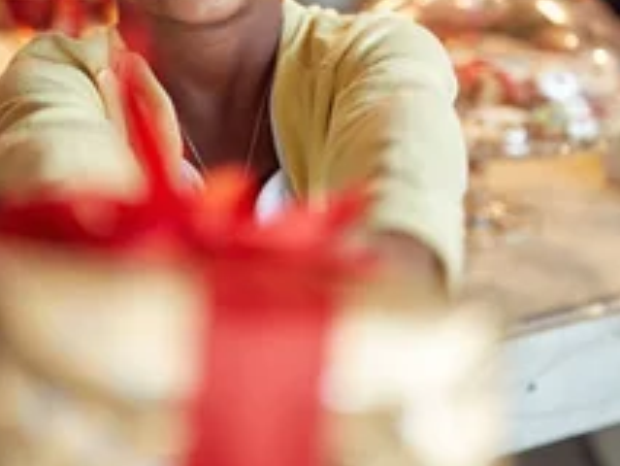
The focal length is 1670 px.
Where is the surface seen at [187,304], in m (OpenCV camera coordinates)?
(-0.04, 0.02, 0.55)

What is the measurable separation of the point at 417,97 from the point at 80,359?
13.4 inches

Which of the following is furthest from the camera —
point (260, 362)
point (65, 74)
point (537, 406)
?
point (537, 406)

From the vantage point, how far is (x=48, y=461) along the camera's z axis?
57 centimetres

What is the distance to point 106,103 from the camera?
3.01 feet

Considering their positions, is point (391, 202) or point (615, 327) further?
point (615, 327)

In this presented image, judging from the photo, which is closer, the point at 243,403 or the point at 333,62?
the point at 243,403

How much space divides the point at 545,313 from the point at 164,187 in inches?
28.4

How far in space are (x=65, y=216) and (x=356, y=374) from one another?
0.11 m

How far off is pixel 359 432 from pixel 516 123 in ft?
2.93

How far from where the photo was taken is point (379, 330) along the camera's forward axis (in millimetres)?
566

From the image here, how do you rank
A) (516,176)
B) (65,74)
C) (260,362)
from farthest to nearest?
(516,176) > (65,74) > (260,362)

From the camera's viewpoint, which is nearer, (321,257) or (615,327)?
(321,257)

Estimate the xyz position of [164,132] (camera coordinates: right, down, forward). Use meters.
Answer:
(-0.07, -0.05, 0.78)

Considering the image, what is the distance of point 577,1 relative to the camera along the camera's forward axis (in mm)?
1673

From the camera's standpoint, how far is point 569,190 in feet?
5.08

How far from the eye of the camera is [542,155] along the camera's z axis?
1446 millimetres

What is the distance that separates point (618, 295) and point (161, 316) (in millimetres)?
815

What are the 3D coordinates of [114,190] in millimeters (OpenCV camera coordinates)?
(-89, -19, 759)

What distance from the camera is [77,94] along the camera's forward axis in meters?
0.90

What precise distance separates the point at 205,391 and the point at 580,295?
0.79m

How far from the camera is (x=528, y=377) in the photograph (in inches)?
49.3

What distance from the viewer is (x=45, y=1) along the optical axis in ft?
6.59
